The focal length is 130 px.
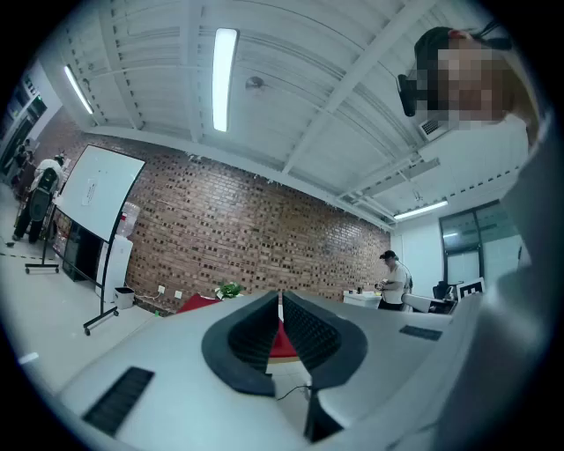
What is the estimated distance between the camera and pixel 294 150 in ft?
8.307

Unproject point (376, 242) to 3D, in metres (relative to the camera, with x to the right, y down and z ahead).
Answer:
(3.159, 0.629, 3.967)

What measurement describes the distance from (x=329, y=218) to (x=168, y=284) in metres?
3.685

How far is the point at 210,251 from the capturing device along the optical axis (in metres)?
2.155

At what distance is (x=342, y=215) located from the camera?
3558 mm

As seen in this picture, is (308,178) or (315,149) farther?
(308,178)

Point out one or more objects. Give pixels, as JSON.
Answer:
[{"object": "red table", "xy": [279, 339]}]

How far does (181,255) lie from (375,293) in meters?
4.915

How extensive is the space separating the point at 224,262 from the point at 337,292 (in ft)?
8.796

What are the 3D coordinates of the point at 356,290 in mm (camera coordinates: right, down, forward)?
(1982, 1795, 3144)

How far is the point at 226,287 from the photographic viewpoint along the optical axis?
100.4 centimetres

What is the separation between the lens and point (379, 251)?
3939 mm

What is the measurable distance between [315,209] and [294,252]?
1.197m

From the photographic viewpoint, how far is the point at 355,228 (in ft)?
11.992

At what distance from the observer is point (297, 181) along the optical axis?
3.213m

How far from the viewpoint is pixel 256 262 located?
2.420m

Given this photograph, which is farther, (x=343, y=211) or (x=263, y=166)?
(x=343, y=211)

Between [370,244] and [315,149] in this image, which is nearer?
[315,149]
